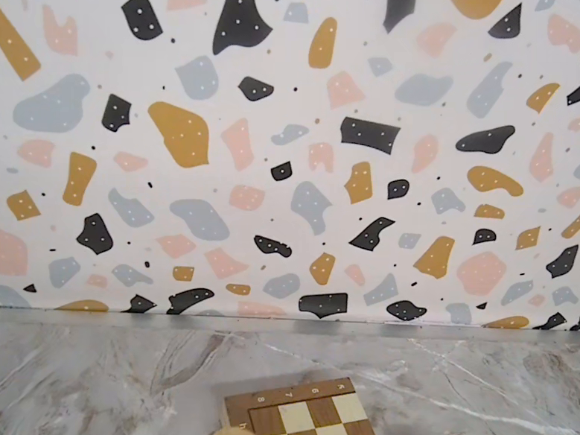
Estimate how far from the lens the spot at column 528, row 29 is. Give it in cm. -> about 41.4 cm
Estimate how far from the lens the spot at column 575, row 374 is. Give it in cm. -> about 55.1 cm
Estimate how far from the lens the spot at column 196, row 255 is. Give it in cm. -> about 48.9 cm
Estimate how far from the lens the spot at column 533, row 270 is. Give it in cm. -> about 56.5 cm
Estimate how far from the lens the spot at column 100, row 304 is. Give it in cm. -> about 50.8 cm
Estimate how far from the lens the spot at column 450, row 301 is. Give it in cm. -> about 57.5 cm
